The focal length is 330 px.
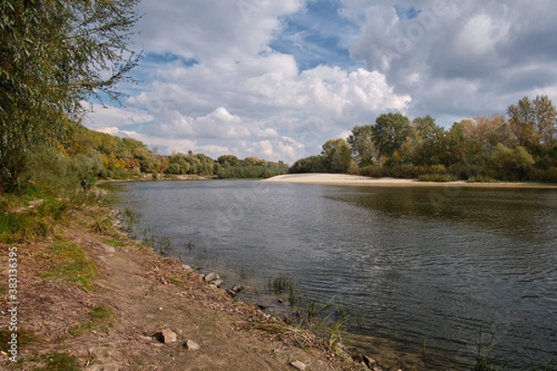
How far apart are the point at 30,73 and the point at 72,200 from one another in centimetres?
983

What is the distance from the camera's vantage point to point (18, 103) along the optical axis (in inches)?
254

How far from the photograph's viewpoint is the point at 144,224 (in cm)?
2075

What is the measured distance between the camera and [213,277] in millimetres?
9875

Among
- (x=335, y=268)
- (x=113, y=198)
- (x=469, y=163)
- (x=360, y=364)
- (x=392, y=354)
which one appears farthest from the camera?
(x=469, y=163)

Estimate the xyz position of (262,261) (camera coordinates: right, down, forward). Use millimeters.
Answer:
(-621, 2891, 12531)

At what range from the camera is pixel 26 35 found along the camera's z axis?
5.70 m

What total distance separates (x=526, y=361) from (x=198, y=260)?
10085 millimetres

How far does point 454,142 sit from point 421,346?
70845 mm

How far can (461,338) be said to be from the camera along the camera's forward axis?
269 inches

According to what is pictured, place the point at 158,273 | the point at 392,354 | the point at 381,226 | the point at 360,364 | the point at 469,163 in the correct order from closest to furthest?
the point at 360,364, the point at 392,354, the point at 158,273, the point at 381,226, the point at 469,163

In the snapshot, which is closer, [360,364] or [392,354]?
[360,364]

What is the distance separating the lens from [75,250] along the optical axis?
7.57 metres

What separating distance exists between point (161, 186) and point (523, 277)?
7189cm

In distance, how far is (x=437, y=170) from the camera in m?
66.6

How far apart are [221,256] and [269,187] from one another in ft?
185

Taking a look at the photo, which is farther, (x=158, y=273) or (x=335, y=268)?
(x=335, y=268)

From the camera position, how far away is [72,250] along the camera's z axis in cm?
750

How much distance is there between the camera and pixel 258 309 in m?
7.92

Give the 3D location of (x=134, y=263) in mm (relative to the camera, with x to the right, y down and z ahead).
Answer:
(-3938, 2140, 8945)

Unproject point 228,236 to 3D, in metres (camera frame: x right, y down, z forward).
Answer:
(-2.60, 2.65, 17.19)

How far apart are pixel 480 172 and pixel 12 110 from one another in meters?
69.0

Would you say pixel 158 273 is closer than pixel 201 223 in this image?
Yes
